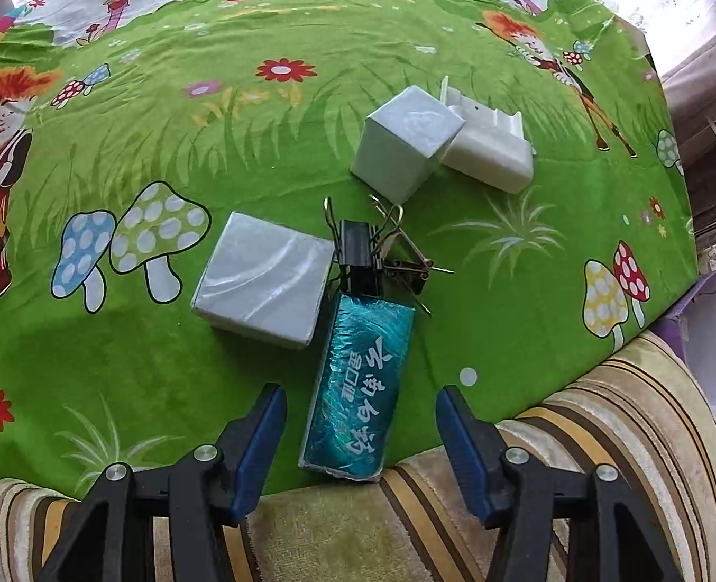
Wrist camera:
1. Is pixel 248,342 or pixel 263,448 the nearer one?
Pixel 263,448 is nearer the lens.
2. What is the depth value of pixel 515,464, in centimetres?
Pixel 515,464 sits about 6.8 cm away.
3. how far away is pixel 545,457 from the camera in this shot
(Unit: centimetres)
About 10.9 cm.
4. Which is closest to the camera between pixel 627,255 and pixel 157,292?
Pixel 157,292 is closest.
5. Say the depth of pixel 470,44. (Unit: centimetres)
Roughly 24.6 cm.
